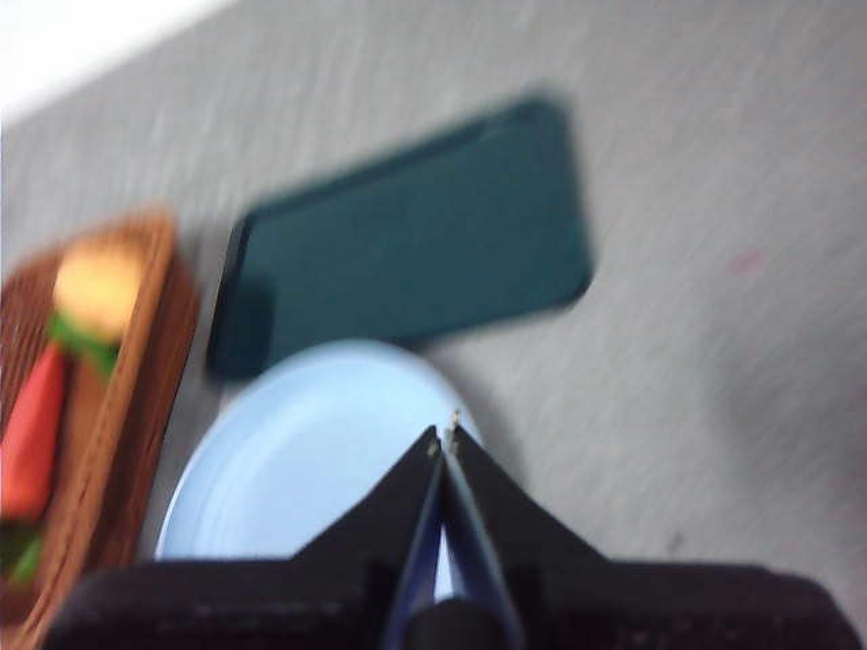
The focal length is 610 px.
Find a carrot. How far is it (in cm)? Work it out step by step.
Location: (30, 427)
Edges: (18, 519), (42, 352)
Span in pixels = sqrt((42 - 18)**2 + (519 - 352)**2) = 169 px
Actual span ~ 13.0 cm
Distance from the camera = focal length * actual span / span in pixels = 610 * 13.0 / 169 = 46.9 cm
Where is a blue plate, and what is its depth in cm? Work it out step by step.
Location: (300, 462)
Edges: (161, 531), (438, 371)
Span in pixels = sqrt((438 - 161)**2 + (531 - 371)**2) = 320 px
Actual span ~ 17.6 cm
Distance from the camera = focal length * actual span / span in pixels = 610 * 17.6 / 320 = 33.5 cm
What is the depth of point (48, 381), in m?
0.46
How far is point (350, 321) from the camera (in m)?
0.38
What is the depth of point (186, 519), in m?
0.34
